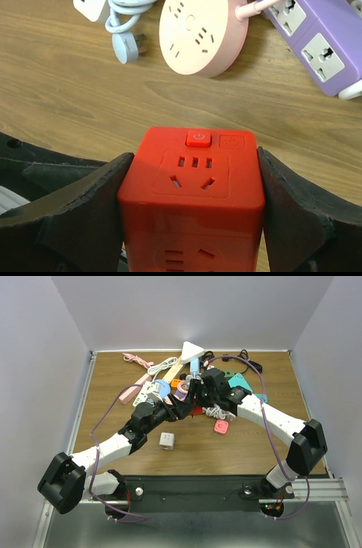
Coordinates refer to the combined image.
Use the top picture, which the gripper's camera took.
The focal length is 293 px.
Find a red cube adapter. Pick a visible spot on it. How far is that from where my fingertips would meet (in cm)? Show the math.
Where the fingertips would meet: at (194, 158), depth ≈ 14.9 cm
Red cube adapter: at (193, 199), depth ≈ 11.3 cm
Ahead = object depth − fingertip depth = 11.3 − 14.9 = -3.6 cm
Right of the fingertips ≈ 0.1 cm
Down from the fingertips ≈ 1.1 cm
Straight-line distance = √(ahead² + right² + down²) = √((-3.6)² + 0.1² + 1.1²) = 3.8 cm
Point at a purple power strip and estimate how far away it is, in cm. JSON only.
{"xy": [315, 38], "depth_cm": 23.0}
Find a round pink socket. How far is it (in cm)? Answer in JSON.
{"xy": [202, 23], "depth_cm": 26.6}
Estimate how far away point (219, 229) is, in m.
0.115
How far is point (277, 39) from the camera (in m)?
0.286
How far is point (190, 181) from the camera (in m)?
0.121
